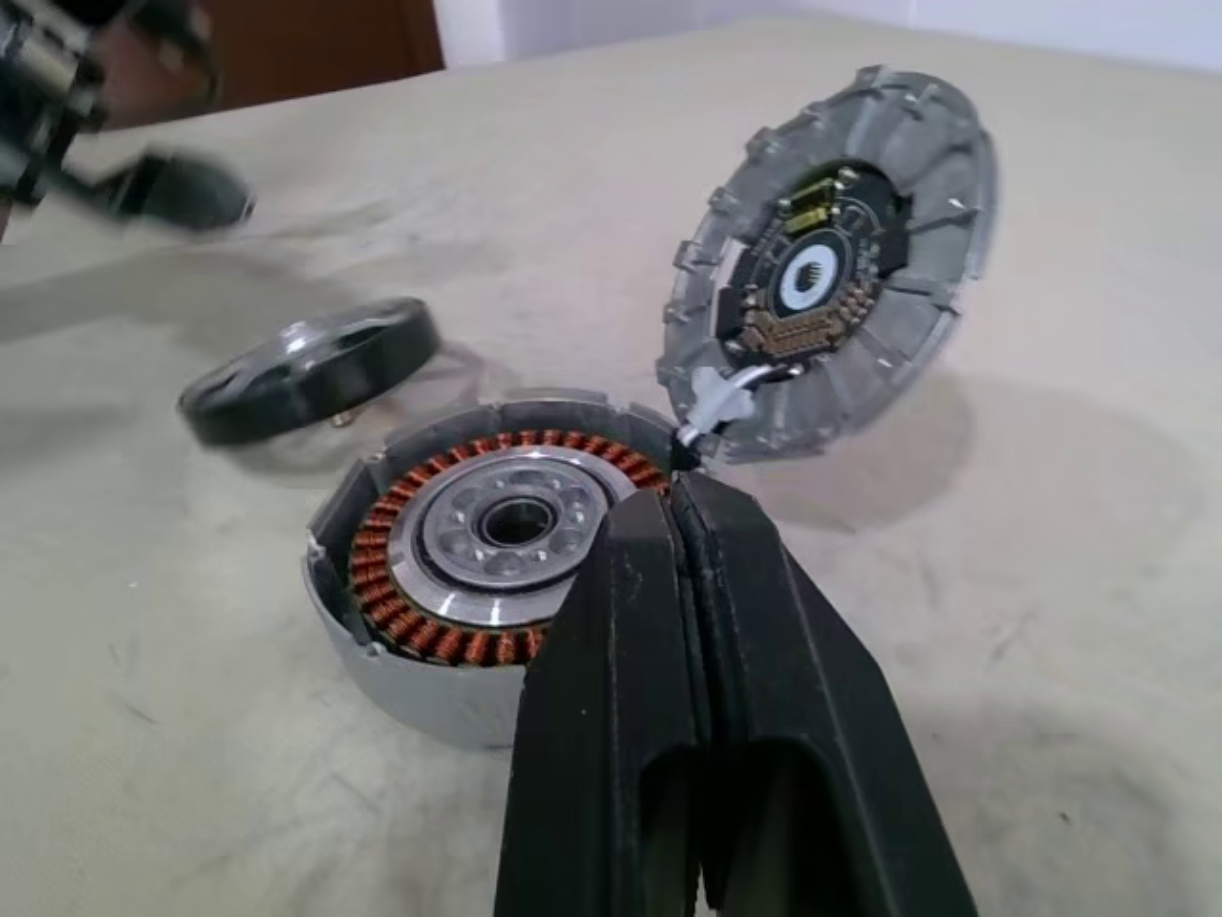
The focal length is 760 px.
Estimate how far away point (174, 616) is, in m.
0.20
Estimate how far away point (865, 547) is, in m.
0.19
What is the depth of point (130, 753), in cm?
16.8
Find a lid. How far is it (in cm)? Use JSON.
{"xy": [825, 266], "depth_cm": 16.9}
